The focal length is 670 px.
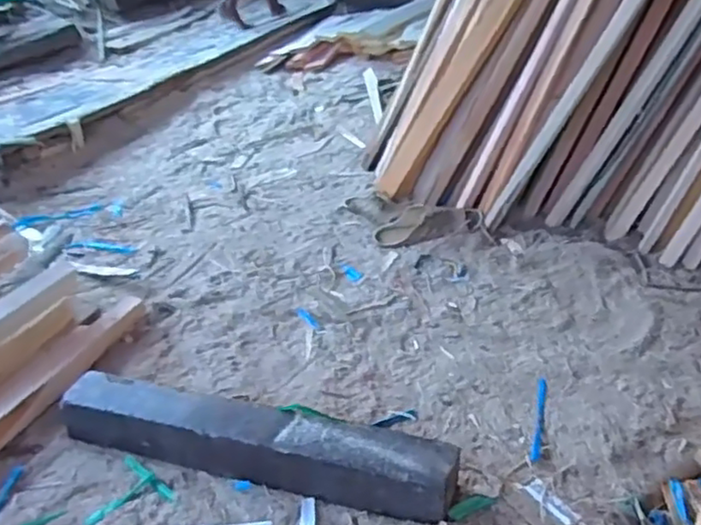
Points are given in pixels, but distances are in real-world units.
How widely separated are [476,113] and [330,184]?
21.58 inches

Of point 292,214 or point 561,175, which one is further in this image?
point 292,214

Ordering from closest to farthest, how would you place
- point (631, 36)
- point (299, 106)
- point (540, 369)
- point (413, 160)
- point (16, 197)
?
point (540, 369), point (631, 36), point (413, 160), point (16, 197), point (299, 106)

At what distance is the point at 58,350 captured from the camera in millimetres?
1375

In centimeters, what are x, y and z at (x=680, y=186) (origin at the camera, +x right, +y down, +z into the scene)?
(73.7, -16.9, 151.4)

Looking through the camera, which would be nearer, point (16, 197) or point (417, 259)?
point (417, 259)

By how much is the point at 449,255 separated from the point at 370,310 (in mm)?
271

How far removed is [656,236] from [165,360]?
3.746 ft

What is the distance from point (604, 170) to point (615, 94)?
18.4 centimetres

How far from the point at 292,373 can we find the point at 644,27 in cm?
105.3

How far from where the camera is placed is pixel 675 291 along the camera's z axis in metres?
1.444

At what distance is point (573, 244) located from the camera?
1.590m

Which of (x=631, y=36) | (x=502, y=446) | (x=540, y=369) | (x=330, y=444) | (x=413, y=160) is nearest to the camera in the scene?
(x=330, y=444)

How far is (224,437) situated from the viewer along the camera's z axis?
1037mm

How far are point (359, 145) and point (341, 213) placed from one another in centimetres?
48.7

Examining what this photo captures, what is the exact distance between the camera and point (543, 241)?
162.8 centimetres

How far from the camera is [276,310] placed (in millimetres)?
1541

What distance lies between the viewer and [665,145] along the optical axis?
152.9 centimetres

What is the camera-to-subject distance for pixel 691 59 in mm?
1435

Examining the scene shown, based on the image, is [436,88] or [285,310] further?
[436,88]

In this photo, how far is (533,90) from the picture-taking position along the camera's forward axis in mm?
1603

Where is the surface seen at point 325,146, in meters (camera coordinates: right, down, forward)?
(-0.087, -0.400, 2.336)

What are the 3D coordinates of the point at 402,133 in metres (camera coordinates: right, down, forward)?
(0.147, -0.365, 1.913)
